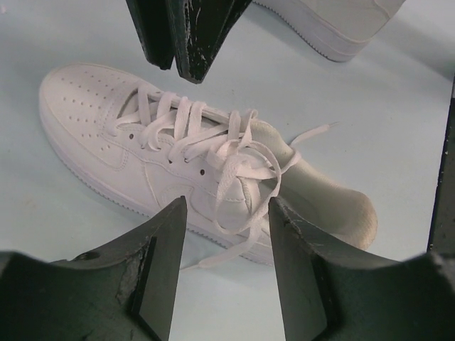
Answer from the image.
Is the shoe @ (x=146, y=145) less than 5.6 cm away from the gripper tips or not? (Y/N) N
